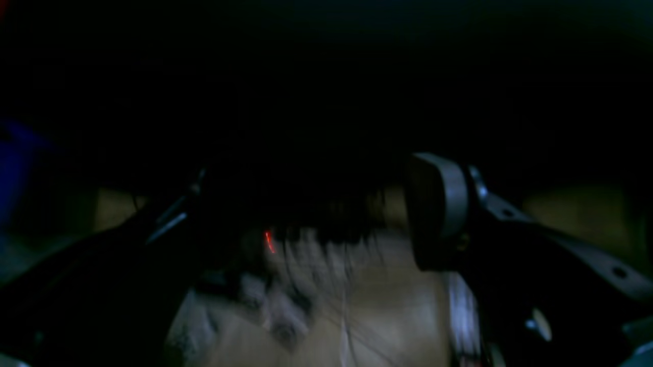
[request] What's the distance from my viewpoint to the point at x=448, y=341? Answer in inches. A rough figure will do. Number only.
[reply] 28
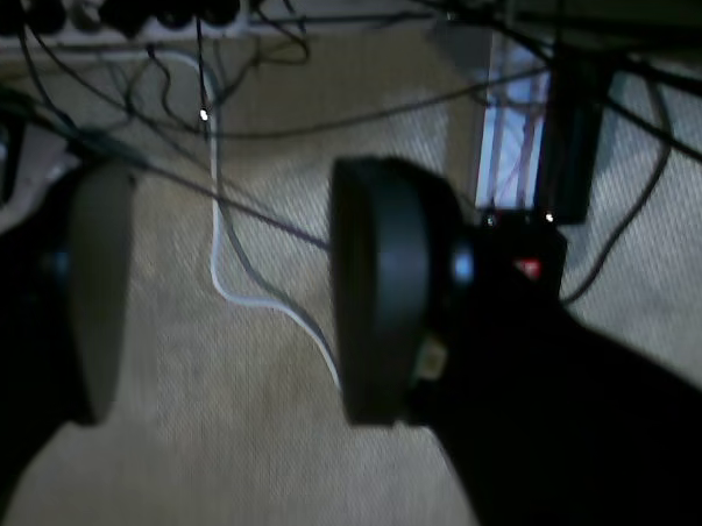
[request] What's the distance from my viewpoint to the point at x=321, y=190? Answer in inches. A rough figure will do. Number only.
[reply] 26
